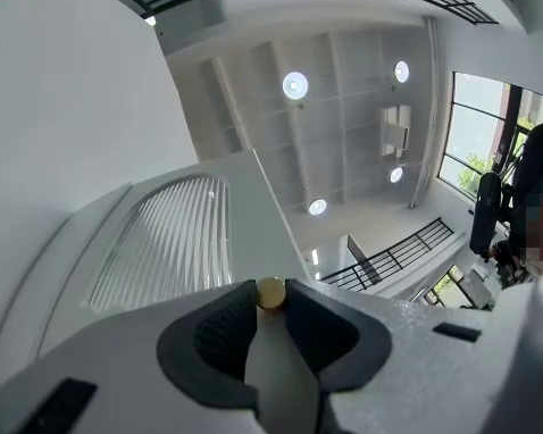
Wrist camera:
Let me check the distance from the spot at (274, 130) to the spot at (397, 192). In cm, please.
Approximately 522.7cm.

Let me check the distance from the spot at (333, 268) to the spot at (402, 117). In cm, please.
Approximately 581.6cm.

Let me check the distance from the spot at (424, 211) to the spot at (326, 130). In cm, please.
Approximately 456.8cm.

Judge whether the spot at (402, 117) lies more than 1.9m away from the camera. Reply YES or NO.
YES

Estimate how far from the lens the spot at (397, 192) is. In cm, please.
That's 571.9cm.

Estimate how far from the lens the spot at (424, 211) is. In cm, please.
Estimated at 490.9cm.

